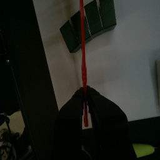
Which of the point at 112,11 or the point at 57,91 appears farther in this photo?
the point at 57,91

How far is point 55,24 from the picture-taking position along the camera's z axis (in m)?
0.21

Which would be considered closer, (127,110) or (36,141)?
(127,110)

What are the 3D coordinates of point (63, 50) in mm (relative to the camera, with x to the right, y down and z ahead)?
(-35, -48, 210)

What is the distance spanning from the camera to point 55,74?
0.725 feet

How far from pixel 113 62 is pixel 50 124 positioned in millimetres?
182

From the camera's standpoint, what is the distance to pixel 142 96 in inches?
7.26

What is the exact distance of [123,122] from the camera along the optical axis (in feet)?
0.23

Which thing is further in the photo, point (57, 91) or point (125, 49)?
point (57, 91)

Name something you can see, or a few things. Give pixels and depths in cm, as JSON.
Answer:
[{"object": "roll", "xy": [100, 18], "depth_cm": 15.4}]

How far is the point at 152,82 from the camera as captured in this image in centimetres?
17.7

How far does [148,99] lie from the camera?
183 mm

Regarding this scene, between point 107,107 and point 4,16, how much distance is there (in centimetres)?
29.0

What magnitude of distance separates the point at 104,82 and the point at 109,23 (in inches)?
3.33

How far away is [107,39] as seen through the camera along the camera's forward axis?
0.19m

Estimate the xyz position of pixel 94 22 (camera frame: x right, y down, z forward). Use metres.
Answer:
(0.022, -0.069, 0.155)

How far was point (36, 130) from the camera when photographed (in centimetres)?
25.5

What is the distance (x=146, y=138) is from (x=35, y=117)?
0.25m
